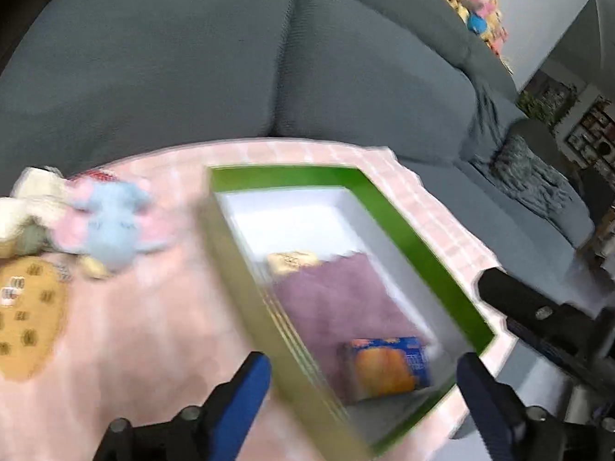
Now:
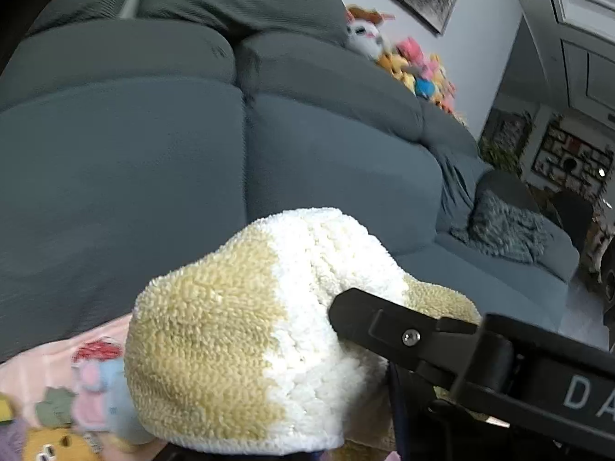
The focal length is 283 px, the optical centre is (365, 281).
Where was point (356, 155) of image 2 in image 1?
[397, 55]
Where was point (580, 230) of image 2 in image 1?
[598, 211]
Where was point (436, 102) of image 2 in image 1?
[485, 40]
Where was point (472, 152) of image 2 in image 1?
[511, 98]
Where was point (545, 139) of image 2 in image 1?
[586, 117]
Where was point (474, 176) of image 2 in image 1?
[508, 118]
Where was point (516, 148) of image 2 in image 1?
[555, 114]
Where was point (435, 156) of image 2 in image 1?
[474, 85]
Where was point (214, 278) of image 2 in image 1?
moved
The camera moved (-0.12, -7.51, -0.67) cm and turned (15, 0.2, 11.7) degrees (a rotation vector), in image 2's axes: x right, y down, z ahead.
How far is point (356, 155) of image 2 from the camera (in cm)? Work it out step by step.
Same point in image 1: (397, 55)
Lens distortion: too large to triangulate
Depth: about 56.6 cm
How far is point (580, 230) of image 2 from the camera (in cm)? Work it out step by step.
Same point in image 1: (598, 211)
Lens distortion: too large to triangulate
Depth: about 220.4 cm
